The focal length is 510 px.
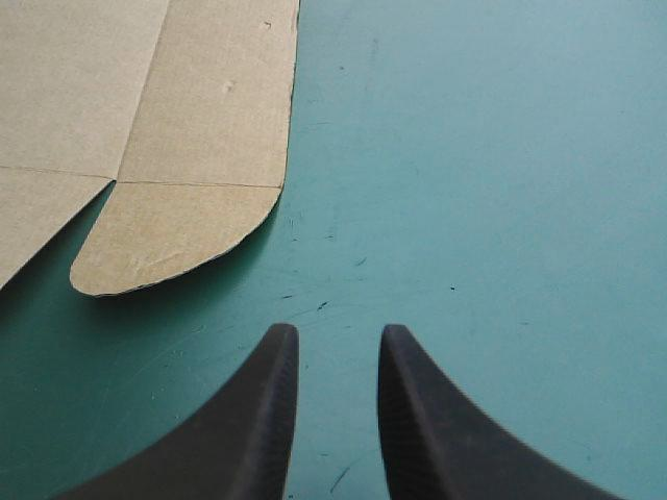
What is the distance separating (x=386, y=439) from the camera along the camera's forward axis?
0.107 metres

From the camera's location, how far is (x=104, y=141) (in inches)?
11.56

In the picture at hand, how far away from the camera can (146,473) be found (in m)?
0.063

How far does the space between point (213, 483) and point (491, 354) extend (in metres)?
0.204

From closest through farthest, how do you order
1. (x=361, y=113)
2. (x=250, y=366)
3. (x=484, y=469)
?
(x=484, y=469)
(x=250, y=366)
(x=361, y=113)

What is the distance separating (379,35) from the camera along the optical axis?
0.376 meters

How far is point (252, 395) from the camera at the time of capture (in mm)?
86

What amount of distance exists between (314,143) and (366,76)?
0.230 feet

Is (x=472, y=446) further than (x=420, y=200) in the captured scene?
No

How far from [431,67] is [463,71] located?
21 millimetres

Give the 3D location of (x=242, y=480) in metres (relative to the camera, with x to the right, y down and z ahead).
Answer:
(-0.011, 0.030, 0.062)

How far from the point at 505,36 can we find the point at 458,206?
16.0 cm

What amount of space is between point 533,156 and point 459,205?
0.061 m

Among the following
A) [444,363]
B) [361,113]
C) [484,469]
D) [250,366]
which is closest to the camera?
[484,469]

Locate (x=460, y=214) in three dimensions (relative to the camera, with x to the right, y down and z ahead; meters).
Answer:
(0.072, -0.007, 0.289)

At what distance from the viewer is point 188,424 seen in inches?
3.03

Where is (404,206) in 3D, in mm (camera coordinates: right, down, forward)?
(41, -11, 293)

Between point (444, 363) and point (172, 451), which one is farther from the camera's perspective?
point (444, 363)

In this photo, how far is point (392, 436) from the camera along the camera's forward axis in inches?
3.96

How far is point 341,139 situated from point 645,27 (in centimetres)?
24.9

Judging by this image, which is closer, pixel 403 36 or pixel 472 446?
pixel 472 446

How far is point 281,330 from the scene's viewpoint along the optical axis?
113 mm

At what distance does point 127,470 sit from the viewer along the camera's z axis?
64 mm
